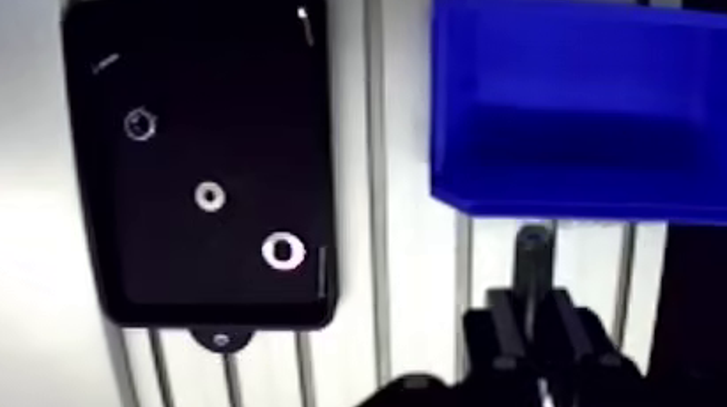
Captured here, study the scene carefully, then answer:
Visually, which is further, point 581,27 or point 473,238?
point 473,238

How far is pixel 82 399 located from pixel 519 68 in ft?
1.182

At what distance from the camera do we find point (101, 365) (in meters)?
0.425

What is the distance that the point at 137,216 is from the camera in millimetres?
396

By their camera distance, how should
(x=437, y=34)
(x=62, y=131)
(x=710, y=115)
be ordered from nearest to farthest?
(x=437, y=34), (x=710, y=115), (x=62, y=131)

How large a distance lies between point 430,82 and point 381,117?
35 millimetres

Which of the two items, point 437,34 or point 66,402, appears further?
point 66,402

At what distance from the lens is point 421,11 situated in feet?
1.169

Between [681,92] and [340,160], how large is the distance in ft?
0.659

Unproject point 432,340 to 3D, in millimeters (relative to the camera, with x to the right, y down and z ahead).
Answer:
(42, 84, 412)

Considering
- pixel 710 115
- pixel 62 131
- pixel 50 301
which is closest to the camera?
pixel 710 115

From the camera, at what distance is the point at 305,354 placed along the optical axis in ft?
1.408

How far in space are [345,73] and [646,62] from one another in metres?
0.169

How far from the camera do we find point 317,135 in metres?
0.373

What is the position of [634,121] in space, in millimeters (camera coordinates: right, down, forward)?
(153, -48, 363)

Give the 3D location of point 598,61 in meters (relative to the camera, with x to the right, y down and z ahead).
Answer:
(0.129, -0.080, 0.355)

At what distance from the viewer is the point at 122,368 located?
1.422 ft

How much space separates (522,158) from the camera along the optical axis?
37.4 cm

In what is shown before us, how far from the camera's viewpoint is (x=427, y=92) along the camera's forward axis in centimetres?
36.9

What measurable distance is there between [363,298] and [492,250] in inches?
3.25

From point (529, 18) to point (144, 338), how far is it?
311 millimetres

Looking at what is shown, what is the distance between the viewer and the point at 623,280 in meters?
0.397

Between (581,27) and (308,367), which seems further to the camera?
(308,367)
